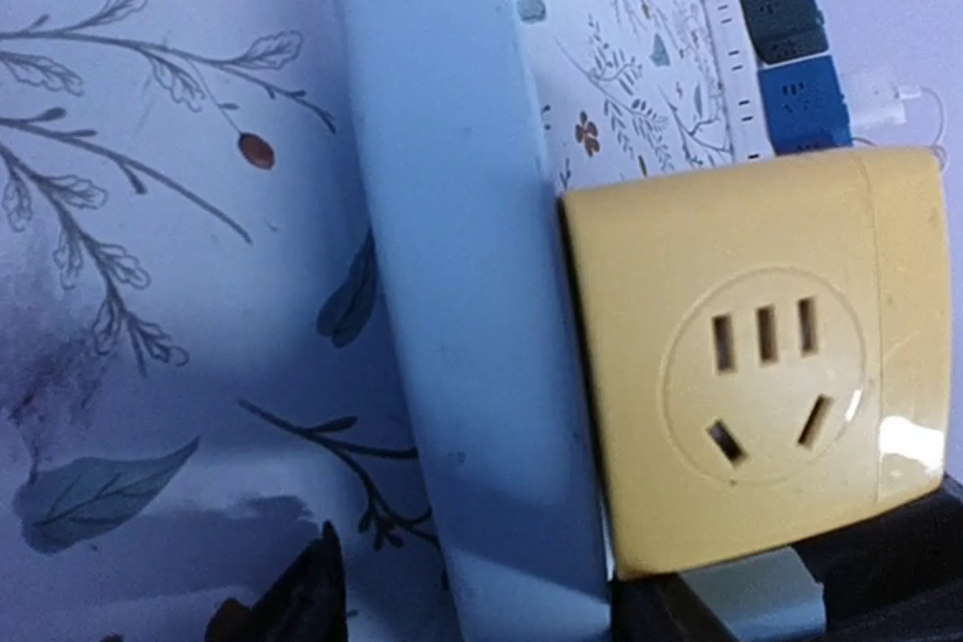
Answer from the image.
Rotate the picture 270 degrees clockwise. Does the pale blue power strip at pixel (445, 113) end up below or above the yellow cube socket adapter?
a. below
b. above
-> a. below
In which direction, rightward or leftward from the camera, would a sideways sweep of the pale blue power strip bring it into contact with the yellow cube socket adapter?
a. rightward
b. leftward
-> a. rightward
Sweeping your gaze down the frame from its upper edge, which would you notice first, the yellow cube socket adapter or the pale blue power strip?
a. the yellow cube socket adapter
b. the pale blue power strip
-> b. the pale blue power strip
